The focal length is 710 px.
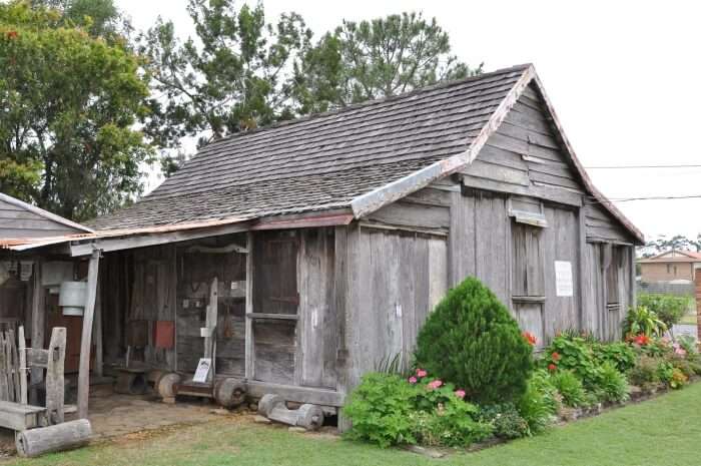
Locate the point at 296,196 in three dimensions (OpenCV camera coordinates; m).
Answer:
(-0.77, -0.52, 10.20)

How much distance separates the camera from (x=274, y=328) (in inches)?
389

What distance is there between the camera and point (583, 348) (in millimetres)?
11625

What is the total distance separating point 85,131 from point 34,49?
2.66 metres

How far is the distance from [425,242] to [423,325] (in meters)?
1.18

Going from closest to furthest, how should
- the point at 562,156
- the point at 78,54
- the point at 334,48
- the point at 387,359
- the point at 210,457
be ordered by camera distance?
the point at 210,457
the point at 387,359
the point at 562,156
the point at 78,54
the point at 334,48

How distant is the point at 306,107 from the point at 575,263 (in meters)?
18.2

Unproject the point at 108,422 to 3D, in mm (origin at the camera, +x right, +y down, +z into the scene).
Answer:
(-3151, 2466, 9188)

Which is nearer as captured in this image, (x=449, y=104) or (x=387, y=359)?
(x=387, y=359)

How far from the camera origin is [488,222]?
1117 cm

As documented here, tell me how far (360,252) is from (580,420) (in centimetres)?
386

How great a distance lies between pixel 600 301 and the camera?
45.9 feet

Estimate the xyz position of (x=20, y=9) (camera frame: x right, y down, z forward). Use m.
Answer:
(-9.92, -6.71, 21.20)

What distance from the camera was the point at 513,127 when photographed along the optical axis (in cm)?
1192

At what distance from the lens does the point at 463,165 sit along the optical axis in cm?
1020

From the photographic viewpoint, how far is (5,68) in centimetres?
1925

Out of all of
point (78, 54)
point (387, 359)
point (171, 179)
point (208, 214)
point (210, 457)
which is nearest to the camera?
point (210, 457)

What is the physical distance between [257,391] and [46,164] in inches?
560

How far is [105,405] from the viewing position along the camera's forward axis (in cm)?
1046

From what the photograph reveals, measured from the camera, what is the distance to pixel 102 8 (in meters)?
26.7

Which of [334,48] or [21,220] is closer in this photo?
[21,220]

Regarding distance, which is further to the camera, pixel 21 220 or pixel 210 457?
pixel 21 220

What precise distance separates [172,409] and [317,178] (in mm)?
4249
